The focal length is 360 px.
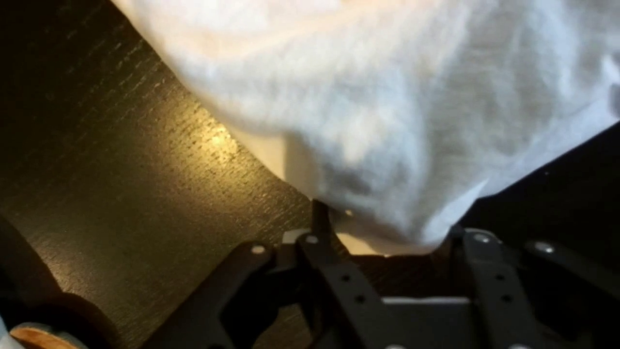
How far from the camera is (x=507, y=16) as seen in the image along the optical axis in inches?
4.69

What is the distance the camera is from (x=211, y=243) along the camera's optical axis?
0.637 feet

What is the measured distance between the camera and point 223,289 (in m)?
0.098

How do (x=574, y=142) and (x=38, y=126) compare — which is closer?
(x=574, y=142)

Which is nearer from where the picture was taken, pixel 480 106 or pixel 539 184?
pixel 480 106

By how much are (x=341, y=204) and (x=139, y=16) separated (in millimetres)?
105

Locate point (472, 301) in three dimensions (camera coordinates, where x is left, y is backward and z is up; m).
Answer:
(-0.043, -0.094, -0.033)

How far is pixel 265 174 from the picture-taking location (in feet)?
0.575

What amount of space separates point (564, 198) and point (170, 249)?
8.08 inches

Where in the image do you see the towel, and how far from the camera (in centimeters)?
(378, 101), 13.3 centimeters

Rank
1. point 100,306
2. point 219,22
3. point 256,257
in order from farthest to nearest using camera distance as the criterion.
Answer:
point 100,306 > point 219,22 > point 256,257

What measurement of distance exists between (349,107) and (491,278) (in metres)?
0.074

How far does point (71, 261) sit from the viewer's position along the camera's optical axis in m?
0.204

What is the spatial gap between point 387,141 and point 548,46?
62mm

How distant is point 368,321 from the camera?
0.078 m

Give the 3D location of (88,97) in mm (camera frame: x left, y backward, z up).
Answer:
(102, -163, 36)

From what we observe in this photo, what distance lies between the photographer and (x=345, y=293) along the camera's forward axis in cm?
8.9

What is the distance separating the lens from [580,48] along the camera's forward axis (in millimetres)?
121
